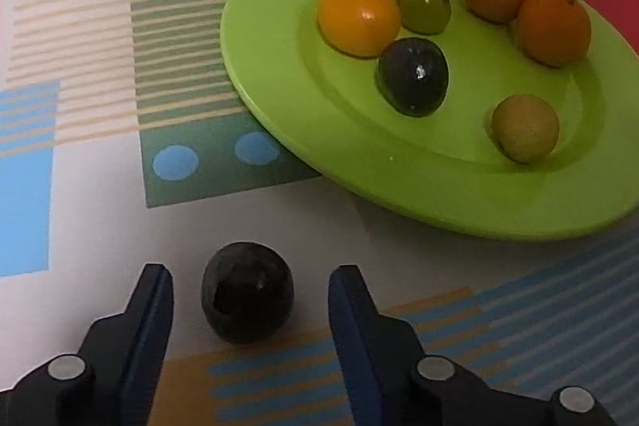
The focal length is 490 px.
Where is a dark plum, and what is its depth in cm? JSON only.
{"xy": [248, 292], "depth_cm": 12.0}
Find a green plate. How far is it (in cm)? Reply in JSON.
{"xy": [446, 203], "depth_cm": 14.2}
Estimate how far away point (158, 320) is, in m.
0.101
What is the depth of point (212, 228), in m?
0.158
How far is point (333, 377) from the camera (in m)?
0.123
